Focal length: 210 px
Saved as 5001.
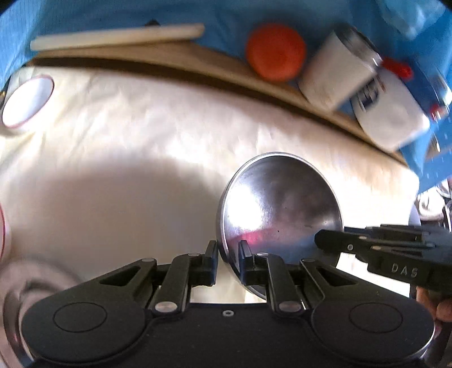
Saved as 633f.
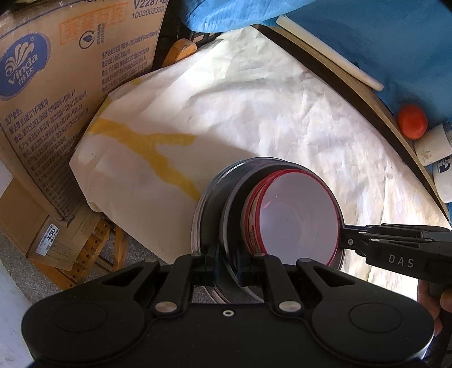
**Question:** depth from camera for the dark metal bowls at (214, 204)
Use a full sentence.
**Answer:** The camera is separated from the dark metal bowls at (214, 204) by 16.5 cm.

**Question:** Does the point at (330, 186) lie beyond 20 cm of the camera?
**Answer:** Yes.

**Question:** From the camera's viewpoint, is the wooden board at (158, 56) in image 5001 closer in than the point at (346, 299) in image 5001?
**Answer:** No.

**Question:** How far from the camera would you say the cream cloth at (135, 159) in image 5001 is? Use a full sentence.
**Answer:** The distance from the camera to the cream cloth at (135, 159) in image 5001 is 20.2 cm.

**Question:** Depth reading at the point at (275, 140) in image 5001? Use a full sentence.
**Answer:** Looking through the camera, the point at (275, 140) in image 5001 is about 26.5 cm away.

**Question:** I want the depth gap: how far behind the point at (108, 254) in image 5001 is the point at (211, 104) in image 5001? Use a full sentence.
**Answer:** The range offset of the point at (211, 104) in image 5001 beyond the point at (108, 254) in image 5001 is 9.0 cm.

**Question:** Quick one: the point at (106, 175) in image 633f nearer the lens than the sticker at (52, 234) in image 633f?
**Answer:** Yes.

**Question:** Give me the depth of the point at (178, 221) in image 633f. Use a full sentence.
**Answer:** Relative to the camera, the point at (178, 221) in image 633f sits at a depth of 18.2 cm.

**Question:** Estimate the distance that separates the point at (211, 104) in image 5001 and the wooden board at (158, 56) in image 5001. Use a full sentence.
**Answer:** The vector from the point at (211, 104) in image 5001 to the wooden board at (158, 56) in image 5001 has a length of 9.2 cm.

